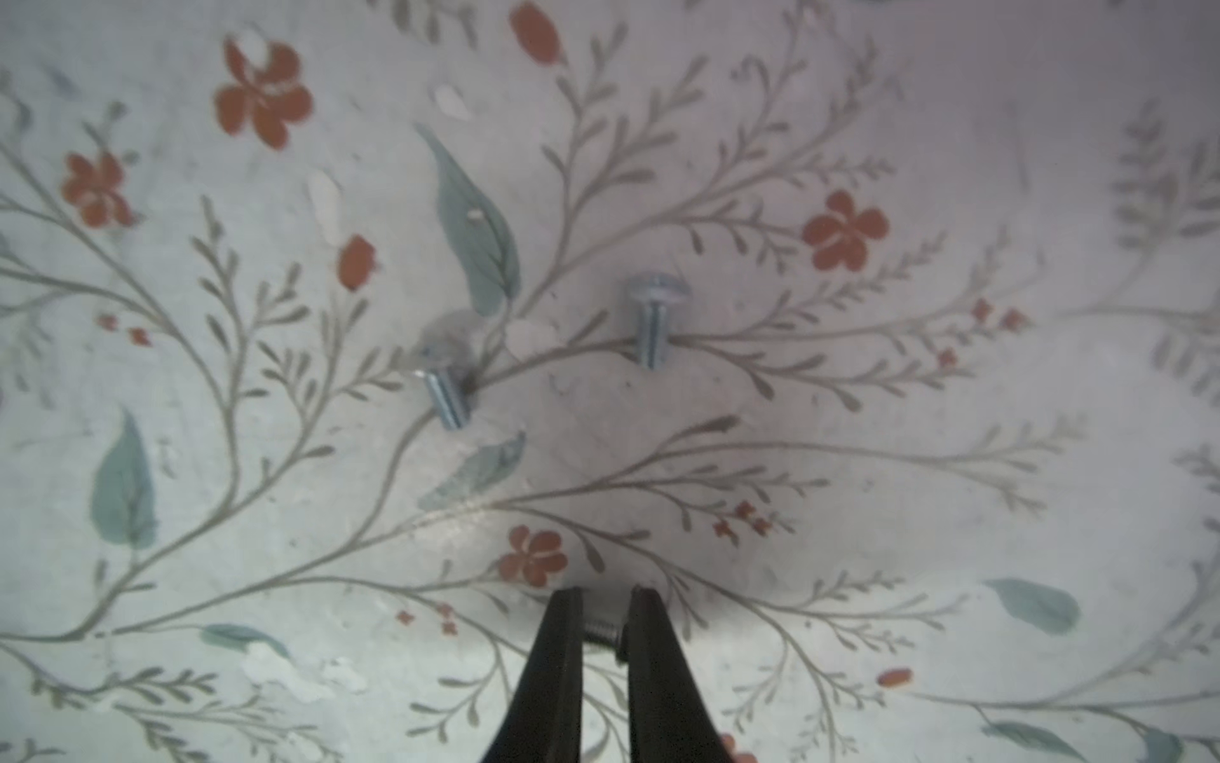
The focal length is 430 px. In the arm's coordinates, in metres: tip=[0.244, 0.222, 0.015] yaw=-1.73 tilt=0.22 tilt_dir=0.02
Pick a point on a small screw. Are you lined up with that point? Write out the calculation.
Small screw: at (658, 292)
Spot straight below the gripper: (608, 600)
Error right in the image ≈ 0.009 m
Error up in the image ≈ 0.066 m
Image right, in the arm's axes = (cos(yaw), sin(yaw)) = (cos(-1.73), sin(-1.73)) = (-0.159, -0.987)
Image up, in the arm's axes = (-sin(yaw), cos(yaw)) = (0.987, -0.159)
Move = error right · image right + error up · image up = 0.009 · (-0.159, -0.987) + 0.066 · (0.987, -0.159) = (0.064, -0.019) m
New position = tip + move = (0.244, 0.222) + (0.064, -0.019) = (0.308, 0.203) m
Length of the move = √(0.064² + (-0.019)²) = 0.067 m
Lined up (within 0.02 m)? 0.067 ≥ 0.02, so no
